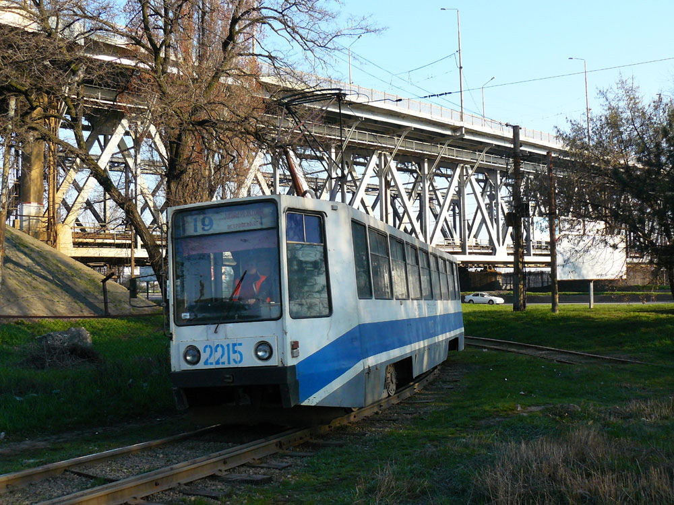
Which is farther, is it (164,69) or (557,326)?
(557,326)

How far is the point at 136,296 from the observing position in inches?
351

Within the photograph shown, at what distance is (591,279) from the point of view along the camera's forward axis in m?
31.2

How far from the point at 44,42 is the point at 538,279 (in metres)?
58.8

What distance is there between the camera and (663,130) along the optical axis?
2103 centimetres

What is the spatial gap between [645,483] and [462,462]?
190 cm

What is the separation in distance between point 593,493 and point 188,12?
14183 millimetres

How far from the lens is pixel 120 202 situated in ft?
48.5

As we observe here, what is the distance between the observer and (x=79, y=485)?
6520 mm

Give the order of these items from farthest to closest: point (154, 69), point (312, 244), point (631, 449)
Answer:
point (154, 69)
point (312, 244)
point (631, 449)

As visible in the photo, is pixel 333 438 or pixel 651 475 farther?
pixel 333 438

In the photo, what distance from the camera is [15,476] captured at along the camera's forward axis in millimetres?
6363

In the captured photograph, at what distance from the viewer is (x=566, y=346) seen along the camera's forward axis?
76.7 ft

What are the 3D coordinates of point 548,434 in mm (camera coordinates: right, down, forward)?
(2423, 2084, 7941)

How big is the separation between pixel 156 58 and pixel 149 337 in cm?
782

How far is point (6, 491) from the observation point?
6.23 m

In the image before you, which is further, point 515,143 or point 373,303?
point 515,143

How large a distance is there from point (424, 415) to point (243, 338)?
3556mm

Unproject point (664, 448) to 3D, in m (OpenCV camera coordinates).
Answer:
(3.18, 1.91, 6.75)

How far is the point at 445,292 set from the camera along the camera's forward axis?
1705cm

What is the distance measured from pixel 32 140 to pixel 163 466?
9250 mm

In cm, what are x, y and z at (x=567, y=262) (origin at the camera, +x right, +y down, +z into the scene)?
(997, 42, 3009)

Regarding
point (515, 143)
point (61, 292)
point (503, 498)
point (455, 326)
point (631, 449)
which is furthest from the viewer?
point (515, 143)
